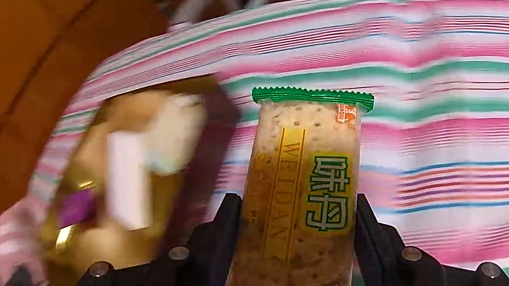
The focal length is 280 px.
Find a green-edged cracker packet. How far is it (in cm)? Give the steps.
Location: (299, 199)
Endpoints: (243, 198), (354, 211)
Size in the image = sqrt((354 - 243)**2 + (211 - 198)**2) = 112 px
True size ~ 4.7 cm
Distance = focal length * true size / size in the image = 280 * 4.7 / 112 = 11.8 cm
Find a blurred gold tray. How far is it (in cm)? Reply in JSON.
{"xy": [100, 252], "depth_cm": 25.6}
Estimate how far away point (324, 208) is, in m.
0.11
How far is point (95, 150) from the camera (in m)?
0.30
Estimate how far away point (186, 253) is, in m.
0.08
